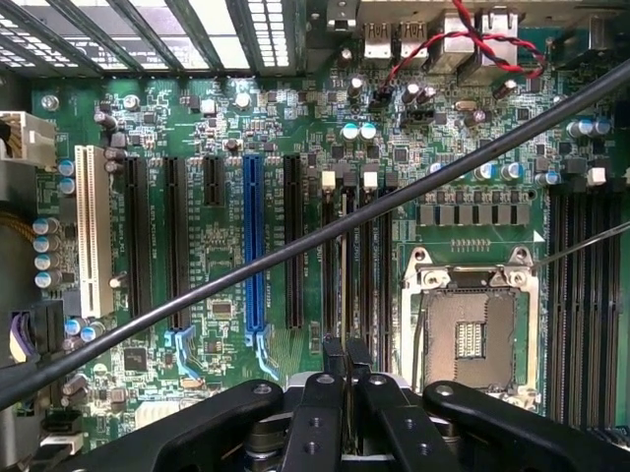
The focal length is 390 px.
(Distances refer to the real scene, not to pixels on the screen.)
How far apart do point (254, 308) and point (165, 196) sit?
74 millimetres

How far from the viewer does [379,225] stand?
0.683 feet

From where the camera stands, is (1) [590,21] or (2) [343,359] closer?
(2) [343,359]

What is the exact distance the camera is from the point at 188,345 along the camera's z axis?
0.688 ft

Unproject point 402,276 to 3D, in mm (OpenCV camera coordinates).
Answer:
(48, 20, 210)

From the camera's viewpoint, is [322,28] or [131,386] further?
[131,386]

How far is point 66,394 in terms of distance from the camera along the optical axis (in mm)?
198

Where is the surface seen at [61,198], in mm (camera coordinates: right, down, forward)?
(-132, -22, 201)

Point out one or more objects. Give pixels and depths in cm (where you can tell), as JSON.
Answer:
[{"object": "pale slatted strips", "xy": [212, 19], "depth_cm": 14.8}, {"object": "thick black cable", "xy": [296, 250]}]

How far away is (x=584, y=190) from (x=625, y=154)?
0.048 meters

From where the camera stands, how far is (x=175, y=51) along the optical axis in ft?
0.581

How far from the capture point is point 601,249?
21.0 centimetres

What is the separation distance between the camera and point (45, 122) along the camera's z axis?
19.4 centimetres

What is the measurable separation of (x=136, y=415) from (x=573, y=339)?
0.239m

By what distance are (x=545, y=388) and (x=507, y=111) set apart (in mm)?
156

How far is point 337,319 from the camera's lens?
0.210 m

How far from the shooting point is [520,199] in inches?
8.28

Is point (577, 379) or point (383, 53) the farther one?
point (577, 379)
